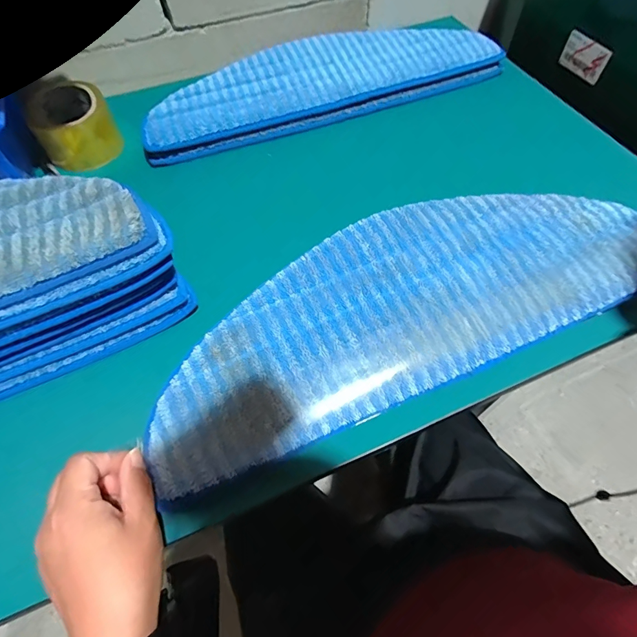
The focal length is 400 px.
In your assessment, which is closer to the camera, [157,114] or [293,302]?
[293,302]

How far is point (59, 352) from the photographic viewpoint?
0.35 metres

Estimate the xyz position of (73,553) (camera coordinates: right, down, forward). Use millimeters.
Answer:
(-139, 133, 226)

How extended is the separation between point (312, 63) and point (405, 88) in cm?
13.6

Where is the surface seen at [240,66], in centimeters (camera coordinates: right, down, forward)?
(-11.0, -35.6, 56.0)

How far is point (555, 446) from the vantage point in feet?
3.38

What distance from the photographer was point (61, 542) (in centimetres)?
22.9

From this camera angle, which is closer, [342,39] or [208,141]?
[208,141]

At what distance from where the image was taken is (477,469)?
498 millimetres

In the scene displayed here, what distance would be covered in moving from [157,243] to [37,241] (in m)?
0.09

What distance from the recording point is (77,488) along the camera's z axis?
24.5 centimetres

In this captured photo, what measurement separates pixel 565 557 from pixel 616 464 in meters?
0.79

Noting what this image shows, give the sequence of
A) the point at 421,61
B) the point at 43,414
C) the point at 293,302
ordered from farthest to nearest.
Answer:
the point at 43,414 → the point at 421,61 → the point at 293,302

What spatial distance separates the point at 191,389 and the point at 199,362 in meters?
0.02

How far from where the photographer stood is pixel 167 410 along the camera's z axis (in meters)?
0.29

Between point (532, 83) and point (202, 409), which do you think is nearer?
point (202, 409)

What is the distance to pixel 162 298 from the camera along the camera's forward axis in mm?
358

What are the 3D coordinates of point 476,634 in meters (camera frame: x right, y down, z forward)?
(0.092, 0.184, 0.232)

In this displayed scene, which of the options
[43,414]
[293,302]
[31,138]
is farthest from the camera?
[43,414]

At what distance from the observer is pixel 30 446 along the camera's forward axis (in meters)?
0.63

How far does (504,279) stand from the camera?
0.34m

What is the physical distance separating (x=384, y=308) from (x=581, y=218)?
0.22 m
